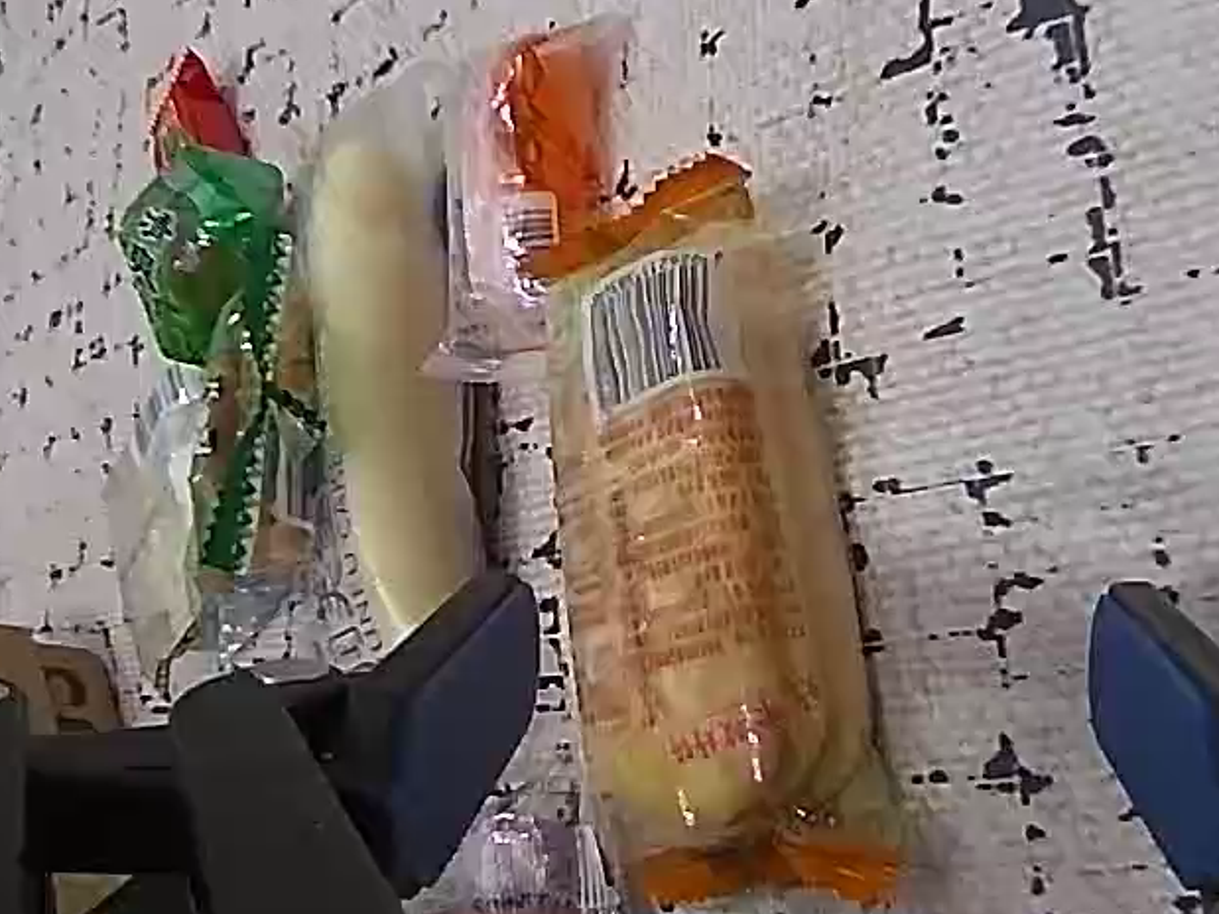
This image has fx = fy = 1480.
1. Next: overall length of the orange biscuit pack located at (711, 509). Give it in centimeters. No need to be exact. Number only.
10
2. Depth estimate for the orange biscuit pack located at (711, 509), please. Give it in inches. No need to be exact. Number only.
7
